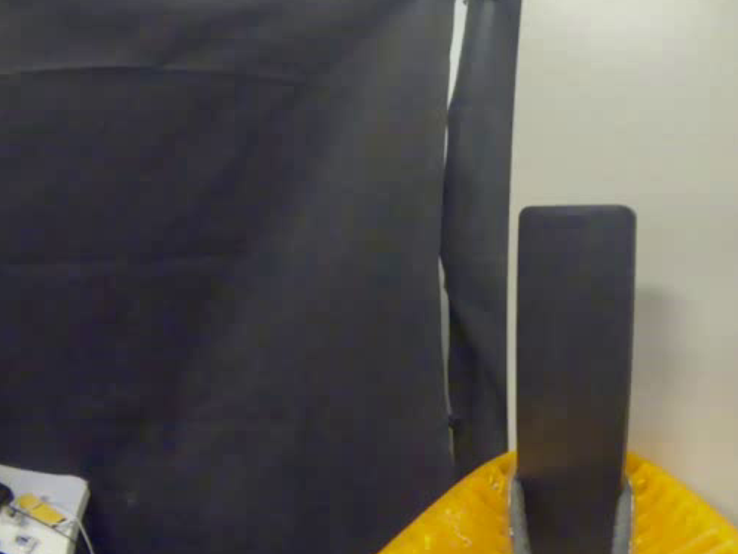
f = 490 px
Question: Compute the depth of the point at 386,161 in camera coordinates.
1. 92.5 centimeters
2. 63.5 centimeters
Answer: 1

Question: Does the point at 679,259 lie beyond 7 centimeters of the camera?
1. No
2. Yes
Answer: 2

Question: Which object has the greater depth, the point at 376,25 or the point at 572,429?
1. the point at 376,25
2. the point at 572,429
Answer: 1

